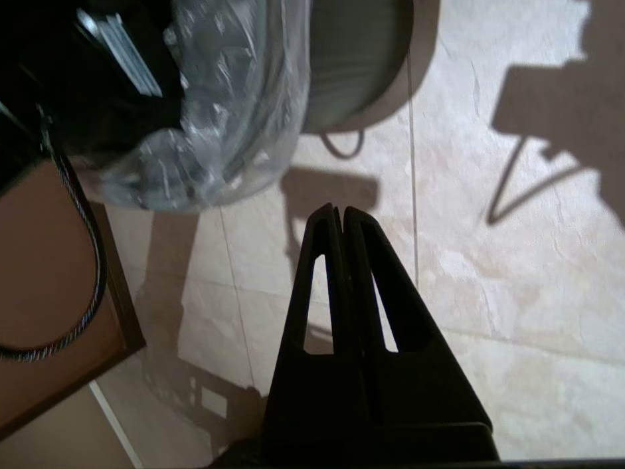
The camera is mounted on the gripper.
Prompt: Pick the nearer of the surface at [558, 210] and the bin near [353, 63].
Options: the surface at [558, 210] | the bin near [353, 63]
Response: the bin near [353, 63]

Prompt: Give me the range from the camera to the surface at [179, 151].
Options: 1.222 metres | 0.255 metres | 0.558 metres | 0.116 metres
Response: 0.255 metres

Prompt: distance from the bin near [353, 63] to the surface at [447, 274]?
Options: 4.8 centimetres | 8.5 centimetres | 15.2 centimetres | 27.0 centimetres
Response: 27.0 centimetres

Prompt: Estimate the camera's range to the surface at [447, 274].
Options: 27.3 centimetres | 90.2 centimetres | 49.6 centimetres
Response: 49.6 centimetres

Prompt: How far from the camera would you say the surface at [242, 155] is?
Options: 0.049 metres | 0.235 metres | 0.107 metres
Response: 0.235 metres

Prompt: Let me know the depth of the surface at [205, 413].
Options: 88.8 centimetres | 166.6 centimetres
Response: 88.8 centimetres

